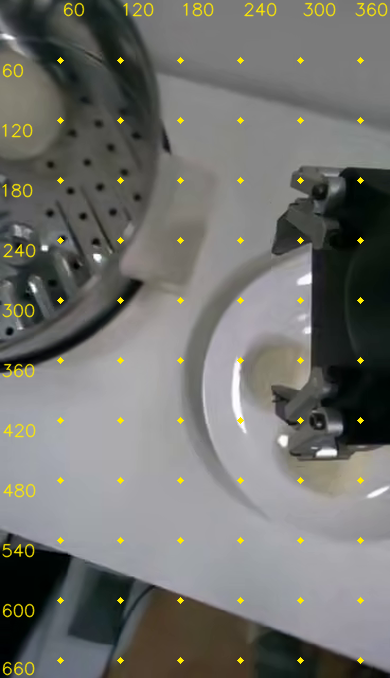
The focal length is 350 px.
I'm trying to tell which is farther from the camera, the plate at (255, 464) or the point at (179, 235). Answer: The plate at (255, 464).
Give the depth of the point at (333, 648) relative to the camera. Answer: 370 mm.
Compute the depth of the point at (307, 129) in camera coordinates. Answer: 434 mm.
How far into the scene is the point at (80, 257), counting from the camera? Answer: 276 mm.
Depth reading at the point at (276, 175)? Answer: 429 mm.
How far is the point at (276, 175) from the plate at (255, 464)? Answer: 345 mm.
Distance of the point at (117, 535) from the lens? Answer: 393 mm.
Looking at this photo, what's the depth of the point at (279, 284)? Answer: 397 mm.
